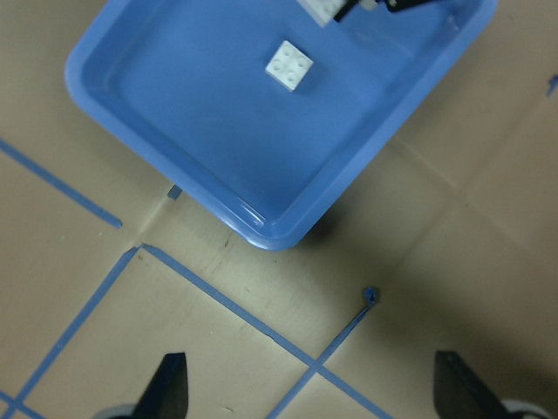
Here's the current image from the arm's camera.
gripper line to the blue tray near [167, 73], vertical (wrist cam)	Up 6.6 inches.
the blue tray near [167, 73] offset from fingertips along pointing direction	10.5 inches.
sideways alignment to the blue tray near [167, 73]	Left 5.1 inches.
